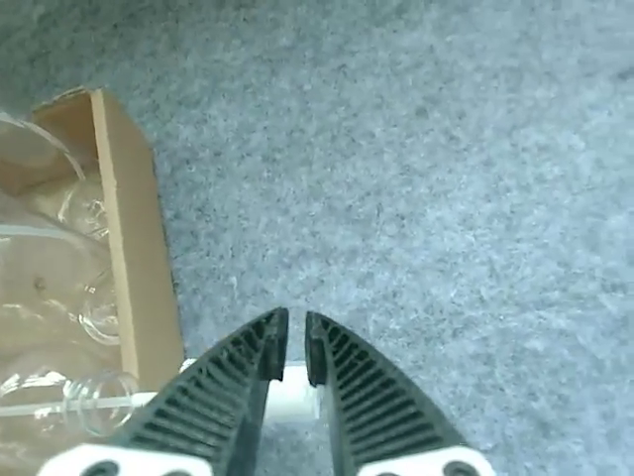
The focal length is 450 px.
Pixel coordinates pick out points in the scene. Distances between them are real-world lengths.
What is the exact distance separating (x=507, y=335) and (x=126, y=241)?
0.492ft

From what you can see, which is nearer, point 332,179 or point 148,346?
point 148,346

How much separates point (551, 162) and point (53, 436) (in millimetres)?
208

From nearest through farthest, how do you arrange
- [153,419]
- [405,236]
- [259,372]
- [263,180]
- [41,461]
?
[153,419]
[259,372]
[41,461]
[405,236]
[263,180]

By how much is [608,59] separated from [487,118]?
0.060m

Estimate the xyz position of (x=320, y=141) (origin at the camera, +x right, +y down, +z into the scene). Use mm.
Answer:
(-4, -47, 215)

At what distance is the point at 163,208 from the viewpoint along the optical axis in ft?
0.724

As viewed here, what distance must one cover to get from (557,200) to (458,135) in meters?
0.050

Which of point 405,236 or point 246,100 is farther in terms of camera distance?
point 246,100

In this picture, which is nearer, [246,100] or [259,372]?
[259,372]

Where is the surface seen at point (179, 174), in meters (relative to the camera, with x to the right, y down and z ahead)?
(-0.075, -0.033, 0.226)

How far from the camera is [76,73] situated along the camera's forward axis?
0.880ft

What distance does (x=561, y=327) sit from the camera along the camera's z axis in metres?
0.166

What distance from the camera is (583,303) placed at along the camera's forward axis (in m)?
0.167

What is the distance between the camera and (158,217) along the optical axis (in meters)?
0.212

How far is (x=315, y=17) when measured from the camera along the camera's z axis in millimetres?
244

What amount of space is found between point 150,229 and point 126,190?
0.020m

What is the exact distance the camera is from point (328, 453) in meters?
0.167

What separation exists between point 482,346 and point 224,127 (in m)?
0.161

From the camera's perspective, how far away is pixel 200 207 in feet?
0.710

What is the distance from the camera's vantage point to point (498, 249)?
180mm

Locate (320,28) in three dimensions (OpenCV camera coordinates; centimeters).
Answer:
(-0.5, -11.3, 24.1)

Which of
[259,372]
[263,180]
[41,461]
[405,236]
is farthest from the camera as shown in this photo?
[263,180]
